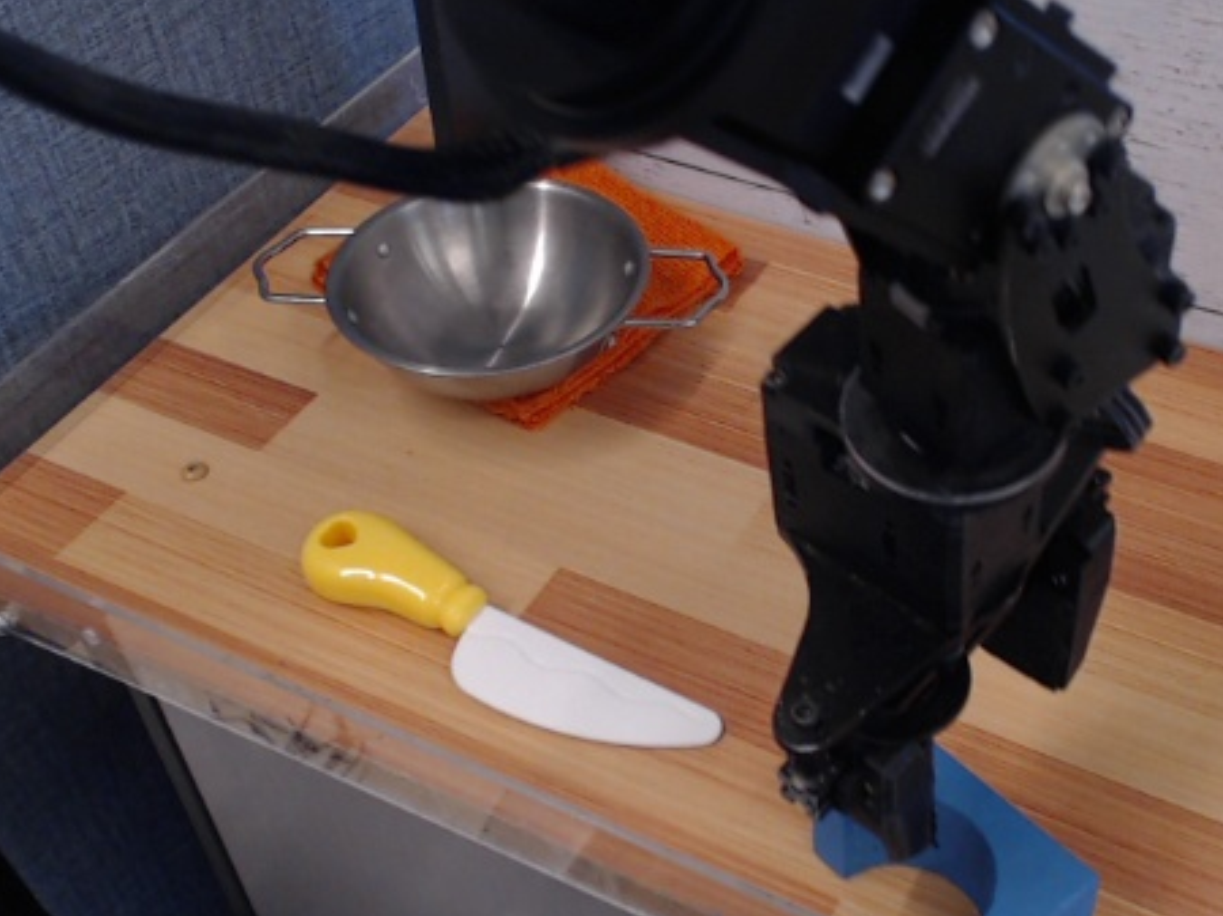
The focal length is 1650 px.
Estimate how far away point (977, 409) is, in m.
0.26
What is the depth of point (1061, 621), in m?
0.36
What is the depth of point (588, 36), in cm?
16.2
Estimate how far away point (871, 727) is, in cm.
31.3
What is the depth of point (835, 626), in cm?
31.5
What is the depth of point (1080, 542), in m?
0.34
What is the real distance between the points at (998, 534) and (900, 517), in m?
0.02
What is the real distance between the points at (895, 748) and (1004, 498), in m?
0.06
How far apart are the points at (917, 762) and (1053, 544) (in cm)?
5.9
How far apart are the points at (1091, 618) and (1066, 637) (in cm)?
0.7
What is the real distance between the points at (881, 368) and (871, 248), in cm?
2.3
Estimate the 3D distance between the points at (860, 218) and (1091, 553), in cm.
15.4
